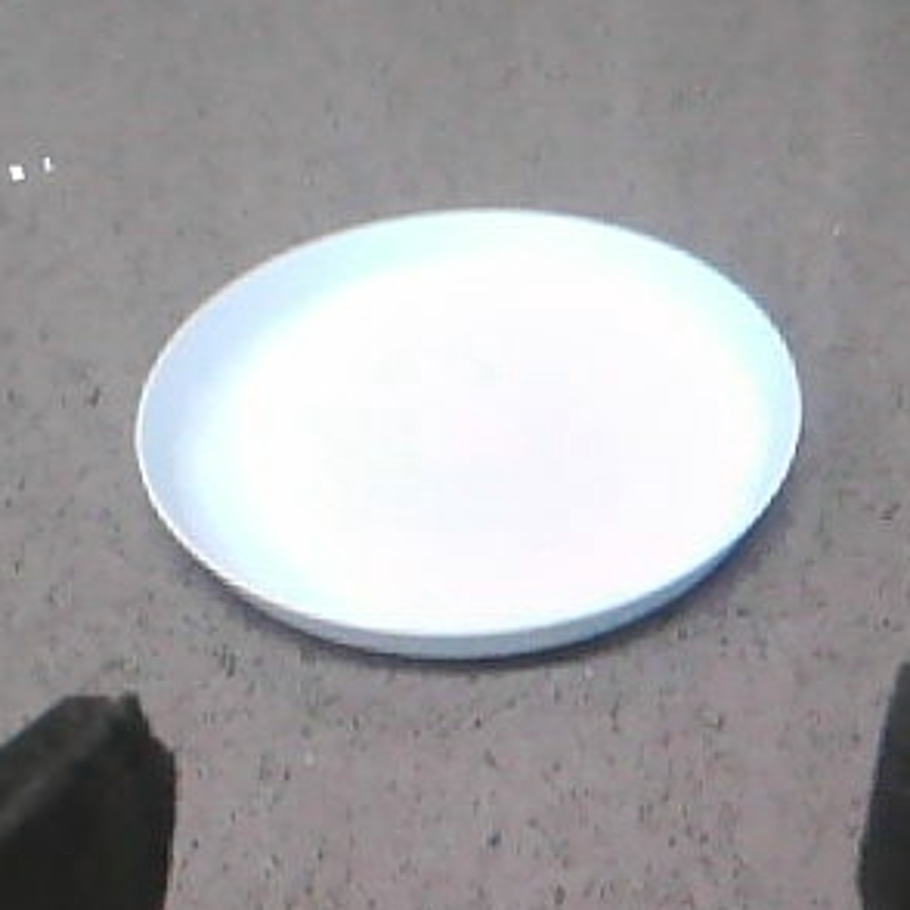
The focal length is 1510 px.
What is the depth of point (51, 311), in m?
0.494
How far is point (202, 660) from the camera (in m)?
0.381
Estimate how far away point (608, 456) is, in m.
0.433
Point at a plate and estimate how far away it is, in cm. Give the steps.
Position in the image: (468, 425)
Opposite edges: (134, 434), (800, 434)
Size in the image = 800 - 134 = 666 px
Actual size ≈ 18.1 cm
Depth = focal length · actual size / size in the image = 1510 · 18.1 / 666 = 41.0 cm
